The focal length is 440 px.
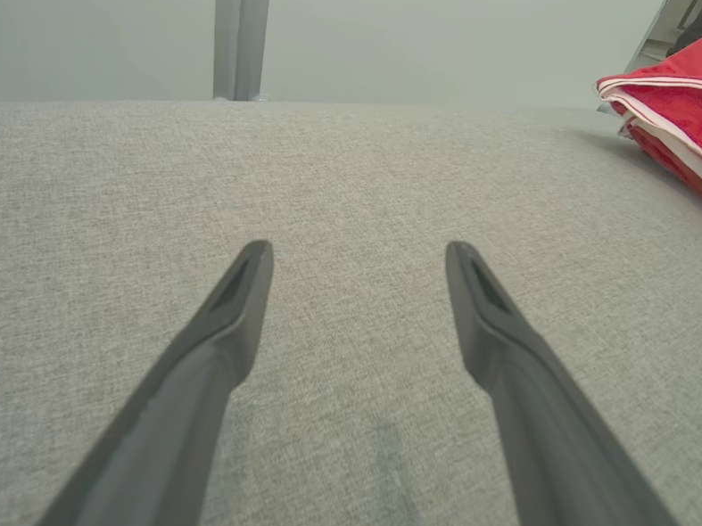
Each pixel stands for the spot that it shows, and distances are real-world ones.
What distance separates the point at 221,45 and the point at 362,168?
433 millimetres

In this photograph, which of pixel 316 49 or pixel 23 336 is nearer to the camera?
pixel 23 336

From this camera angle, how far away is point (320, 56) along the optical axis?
0.658m

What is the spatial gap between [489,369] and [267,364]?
8.7 centimetres

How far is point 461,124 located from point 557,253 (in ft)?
0.610

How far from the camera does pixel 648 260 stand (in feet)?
0.857

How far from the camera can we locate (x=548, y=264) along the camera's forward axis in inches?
9.07

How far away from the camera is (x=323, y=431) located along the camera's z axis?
0.136 meters

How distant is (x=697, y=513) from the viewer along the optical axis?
0.148m

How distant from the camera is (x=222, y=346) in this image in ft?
0.256

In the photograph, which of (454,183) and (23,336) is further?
(454,183)

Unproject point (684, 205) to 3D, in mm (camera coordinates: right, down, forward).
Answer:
(274, -47, 349)

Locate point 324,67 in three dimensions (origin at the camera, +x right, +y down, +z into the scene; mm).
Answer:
(-42, -315, 674)

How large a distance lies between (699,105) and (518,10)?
21.24 inches

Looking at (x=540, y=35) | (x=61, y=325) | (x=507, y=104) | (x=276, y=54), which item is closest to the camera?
(x=61, y=325)

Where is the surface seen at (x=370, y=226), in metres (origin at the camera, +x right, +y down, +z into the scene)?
(0.010, -0.019, 0.218)

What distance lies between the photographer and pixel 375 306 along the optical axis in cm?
17.8

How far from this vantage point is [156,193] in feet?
0.664

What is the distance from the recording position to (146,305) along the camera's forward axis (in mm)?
153

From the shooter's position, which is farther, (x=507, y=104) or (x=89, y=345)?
(x=507, y=104)

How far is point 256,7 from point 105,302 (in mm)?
553

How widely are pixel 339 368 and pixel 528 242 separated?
0.144m

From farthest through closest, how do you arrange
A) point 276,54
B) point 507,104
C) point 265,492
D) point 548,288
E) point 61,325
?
point 507,104
point 276,54
point 548,288
point 61,325
point 265,492
